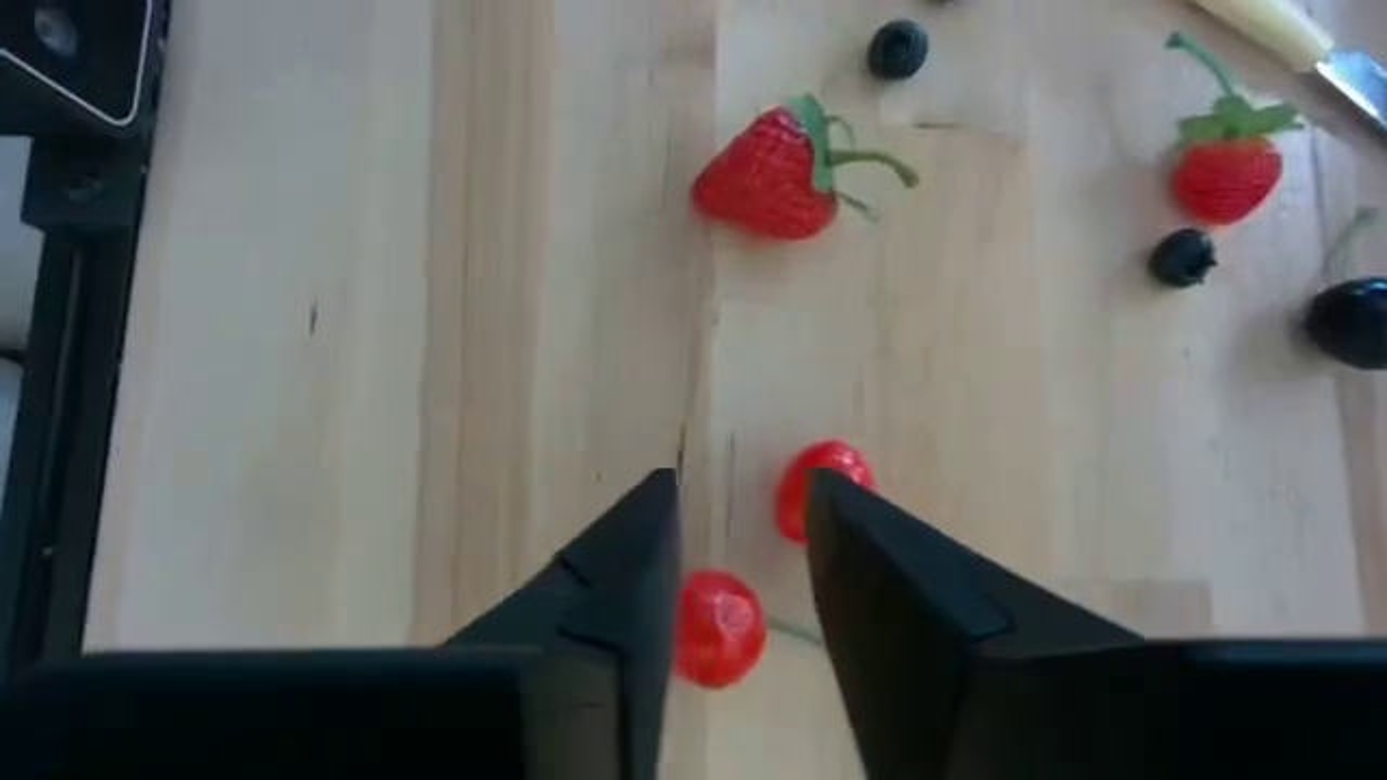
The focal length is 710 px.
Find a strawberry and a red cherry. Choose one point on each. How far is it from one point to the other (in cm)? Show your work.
Strawberry: pixel (763, 187), depth: about 16.3 cm
Red cherry: pixel (720, 629), depth: about 15.2 cm
Offset across the image: about 9.9 cm
Depth offset = 16.3 - 15.2 = 1.1 cm
Distance = sqrt(offset across the image^2 + depth offset^2) = sqrt(9.9^2 + 1.1^2) = 10.0 cm
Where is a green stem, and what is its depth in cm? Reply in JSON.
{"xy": [1177, 42], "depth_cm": 20.5}
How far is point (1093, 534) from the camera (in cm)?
18.1
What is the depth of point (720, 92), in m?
0.19
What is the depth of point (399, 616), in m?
0.16
